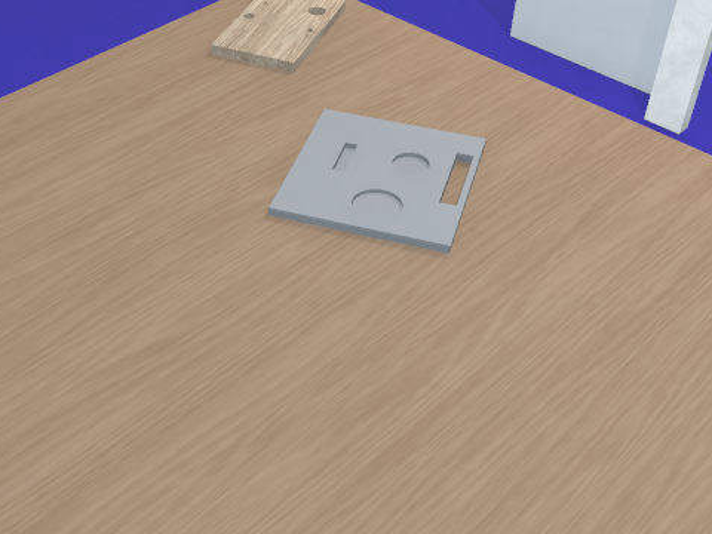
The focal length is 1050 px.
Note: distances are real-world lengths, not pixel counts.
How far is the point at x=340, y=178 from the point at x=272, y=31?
0.25 meters
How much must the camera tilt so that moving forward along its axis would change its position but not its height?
41°
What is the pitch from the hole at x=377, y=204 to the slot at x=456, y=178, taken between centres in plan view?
0.08 meters
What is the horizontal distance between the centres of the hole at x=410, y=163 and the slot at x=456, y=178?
0.04 meters
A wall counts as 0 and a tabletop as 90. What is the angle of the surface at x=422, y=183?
90°
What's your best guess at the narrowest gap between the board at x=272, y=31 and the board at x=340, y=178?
0.08 meters
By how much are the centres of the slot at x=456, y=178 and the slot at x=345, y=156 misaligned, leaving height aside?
0.10 meters
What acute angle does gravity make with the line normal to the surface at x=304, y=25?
0°
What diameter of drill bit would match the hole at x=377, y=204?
0.04 meters
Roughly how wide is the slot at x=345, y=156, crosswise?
0.01 meters
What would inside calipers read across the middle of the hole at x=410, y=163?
0.03 meters
